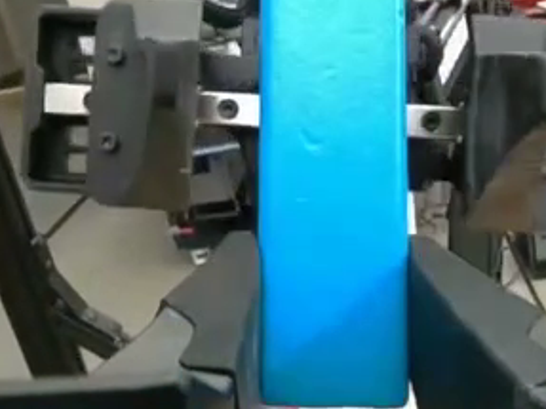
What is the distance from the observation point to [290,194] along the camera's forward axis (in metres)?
0.094

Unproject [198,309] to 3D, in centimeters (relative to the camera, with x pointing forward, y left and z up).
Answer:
(7.6, 0.9, -1.3)

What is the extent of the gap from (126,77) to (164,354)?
0.114 m

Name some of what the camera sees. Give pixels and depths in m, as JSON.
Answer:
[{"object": "blue block", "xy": [335, 151], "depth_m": 0.094}]

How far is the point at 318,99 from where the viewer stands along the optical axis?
9.5cm

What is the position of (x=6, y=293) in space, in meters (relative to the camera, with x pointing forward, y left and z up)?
(0.504, 0.214, -0.071)

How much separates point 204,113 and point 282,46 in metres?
0.087

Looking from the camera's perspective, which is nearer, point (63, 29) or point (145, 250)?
point (63, 29)

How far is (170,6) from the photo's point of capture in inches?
6.57

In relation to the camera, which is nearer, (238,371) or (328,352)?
(238,371)

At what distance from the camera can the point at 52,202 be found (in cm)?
397.7

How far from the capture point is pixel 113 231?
3442 mm

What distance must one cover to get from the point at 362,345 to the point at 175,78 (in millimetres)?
91

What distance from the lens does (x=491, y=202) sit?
0.527 feet

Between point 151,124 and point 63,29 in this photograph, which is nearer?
point 151,124

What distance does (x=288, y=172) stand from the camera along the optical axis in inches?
3.72

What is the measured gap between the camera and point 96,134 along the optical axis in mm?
170

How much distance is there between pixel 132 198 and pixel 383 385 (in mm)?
94
